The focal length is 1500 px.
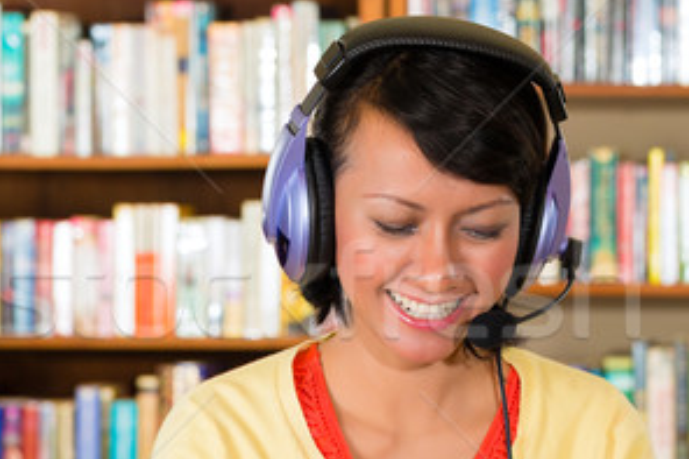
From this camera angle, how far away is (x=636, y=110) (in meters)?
2.85

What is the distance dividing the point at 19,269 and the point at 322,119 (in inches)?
57.2

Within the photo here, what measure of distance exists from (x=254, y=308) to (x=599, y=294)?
61 cm

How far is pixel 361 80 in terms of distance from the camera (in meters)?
1.27

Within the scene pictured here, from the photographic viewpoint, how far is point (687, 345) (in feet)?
8.71

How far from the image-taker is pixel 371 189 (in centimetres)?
125

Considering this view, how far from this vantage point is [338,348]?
4.41 feet

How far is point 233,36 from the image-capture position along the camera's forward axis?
2638 millimetres

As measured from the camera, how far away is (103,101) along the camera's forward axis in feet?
8.72

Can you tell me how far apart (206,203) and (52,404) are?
1.54 ft

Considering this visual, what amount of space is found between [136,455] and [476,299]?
1.50 metres

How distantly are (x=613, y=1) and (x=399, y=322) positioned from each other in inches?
60.3

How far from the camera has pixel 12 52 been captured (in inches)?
104

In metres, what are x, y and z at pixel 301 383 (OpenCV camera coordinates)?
(-0.04, 0.13, 1.31)

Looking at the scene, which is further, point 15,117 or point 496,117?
point 15,117

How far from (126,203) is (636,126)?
3.22 ft

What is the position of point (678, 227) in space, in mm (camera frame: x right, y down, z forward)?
(587, -4, 2651)

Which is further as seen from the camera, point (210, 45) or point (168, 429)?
point (210, 45)

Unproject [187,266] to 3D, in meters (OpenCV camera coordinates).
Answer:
(-0.28, 0.07, 2.64)

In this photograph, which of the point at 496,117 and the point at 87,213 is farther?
the point at 87,213

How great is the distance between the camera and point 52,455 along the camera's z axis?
8.68 feet
